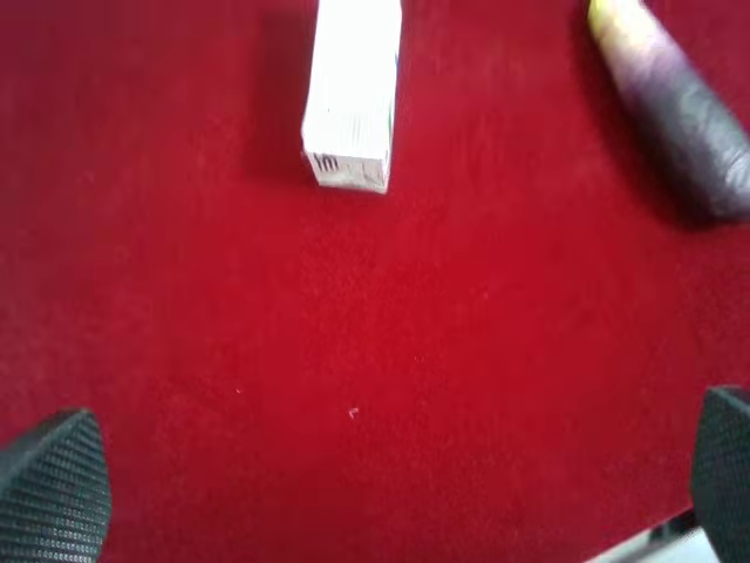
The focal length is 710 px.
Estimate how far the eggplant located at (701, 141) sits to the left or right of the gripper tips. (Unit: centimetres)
right 17
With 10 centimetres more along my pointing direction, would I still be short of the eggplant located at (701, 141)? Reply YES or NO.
YES
